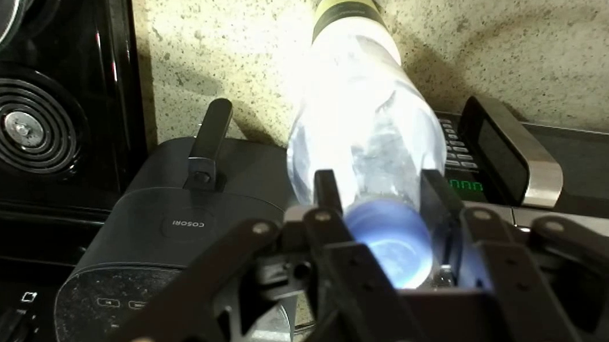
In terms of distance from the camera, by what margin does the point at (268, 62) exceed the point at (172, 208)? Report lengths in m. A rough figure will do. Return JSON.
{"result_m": 0.10}
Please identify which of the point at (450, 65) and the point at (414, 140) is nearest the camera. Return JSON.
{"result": "point at (414, 140)"}
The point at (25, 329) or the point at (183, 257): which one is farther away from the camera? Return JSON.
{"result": "point at (25, 329)"}
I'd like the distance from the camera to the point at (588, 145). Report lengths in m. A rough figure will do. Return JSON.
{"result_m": 0.55}
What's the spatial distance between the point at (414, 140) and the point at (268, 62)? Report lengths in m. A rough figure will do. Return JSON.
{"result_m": 0.45}
